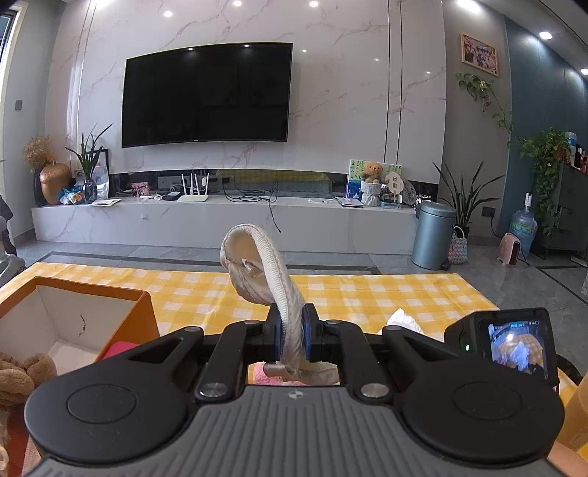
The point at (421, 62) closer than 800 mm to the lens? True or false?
False.

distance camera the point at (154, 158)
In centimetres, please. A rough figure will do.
168 cm.

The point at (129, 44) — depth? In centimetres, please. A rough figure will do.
135 cm.

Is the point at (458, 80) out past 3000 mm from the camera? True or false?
False.

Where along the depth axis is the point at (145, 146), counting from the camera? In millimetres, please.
1644 mm.

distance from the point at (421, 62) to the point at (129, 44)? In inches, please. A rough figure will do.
84 in.

